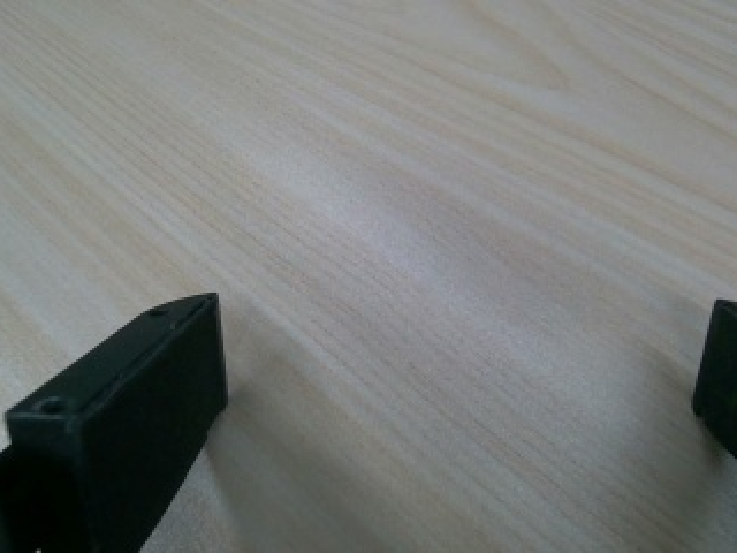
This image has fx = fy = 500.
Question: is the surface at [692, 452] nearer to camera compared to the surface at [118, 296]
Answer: yes

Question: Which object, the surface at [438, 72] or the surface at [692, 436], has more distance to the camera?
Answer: the surface at [438, 72]

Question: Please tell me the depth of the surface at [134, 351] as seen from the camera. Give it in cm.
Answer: 6.3 centimetres

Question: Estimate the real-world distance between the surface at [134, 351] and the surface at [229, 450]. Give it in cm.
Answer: 4.2 centimetres

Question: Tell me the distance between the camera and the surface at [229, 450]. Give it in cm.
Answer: 9.7 centimetres

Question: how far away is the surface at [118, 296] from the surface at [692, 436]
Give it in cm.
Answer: 12.2 centimetres

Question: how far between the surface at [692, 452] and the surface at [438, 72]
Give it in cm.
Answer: 11.2 centimetres

